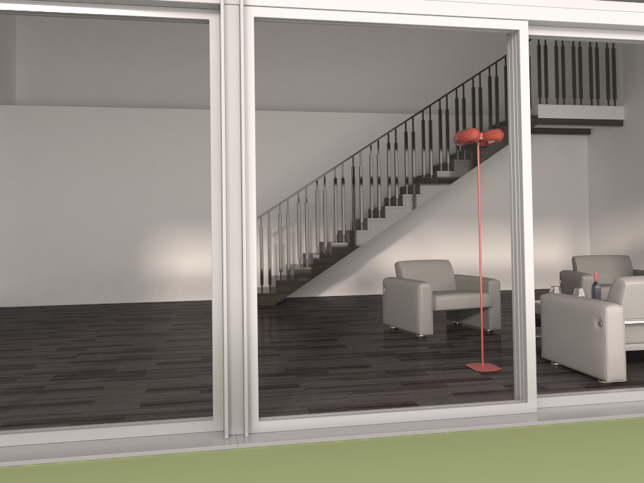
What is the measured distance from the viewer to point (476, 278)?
6.53m

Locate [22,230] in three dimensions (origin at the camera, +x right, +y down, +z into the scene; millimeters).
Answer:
(-4470, -159, 9309)

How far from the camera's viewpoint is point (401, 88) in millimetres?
11369

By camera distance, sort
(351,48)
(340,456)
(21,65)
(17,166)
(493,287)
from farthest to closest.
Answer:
(351,48) > (21,65) > (17,166) > (493,287) > (340,456)

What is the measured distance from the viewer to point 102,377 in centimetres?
460

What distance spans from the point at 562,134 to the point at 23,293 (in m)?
9.15

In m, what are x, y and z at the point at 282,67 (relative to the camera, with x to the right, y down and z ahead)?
(-0.69, -3.10, 10.97)

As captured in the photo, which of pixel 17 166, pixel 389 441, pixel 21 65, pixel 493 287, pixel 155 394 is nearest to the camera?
pixel 389 441

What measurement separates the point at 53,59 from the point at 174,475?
9390 millimetres

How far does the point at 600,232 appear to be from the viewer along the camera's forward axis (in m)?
10.7

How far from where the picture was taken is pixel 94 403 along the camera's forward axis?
3916mm

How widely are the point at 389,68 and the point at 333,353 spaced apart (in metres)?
7.35

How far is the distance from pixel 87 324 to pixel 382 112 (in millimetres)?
6451

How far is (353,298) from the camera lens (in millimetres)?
9744

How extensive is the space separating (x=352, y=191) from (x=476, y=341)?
3861 millimetres

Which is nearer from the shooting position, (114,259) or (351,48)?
(114,259)

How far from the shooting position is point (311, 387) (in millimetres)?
4236

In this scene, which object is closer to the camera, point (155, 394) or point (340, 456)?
point (340, 456)

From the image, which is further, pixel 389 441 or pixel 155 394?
pixel 155 394

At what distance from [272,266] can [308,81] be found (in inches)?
137

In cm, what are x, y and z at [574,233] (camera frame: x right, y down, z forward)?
(443, -14, 1093)

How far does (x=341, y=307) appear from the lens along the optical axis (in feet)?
28.2

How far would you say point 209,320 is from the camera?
24.8ft
